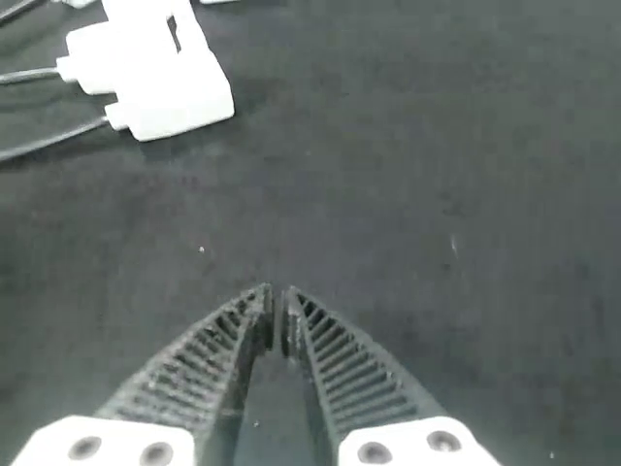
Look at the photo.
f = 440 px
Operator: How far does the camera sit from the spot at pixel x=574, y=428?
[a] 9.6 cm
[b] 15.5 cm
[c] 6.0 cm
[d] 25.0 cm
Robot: [b]
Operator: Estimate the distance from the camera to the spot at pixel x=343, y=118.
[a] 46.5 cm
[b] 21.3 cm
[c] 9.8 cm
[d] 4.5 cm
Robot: [b]
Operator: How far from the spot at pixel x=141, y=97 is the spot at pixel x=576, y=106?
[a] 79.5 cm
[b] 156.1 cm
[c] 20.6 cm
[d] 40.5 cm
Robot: [c]
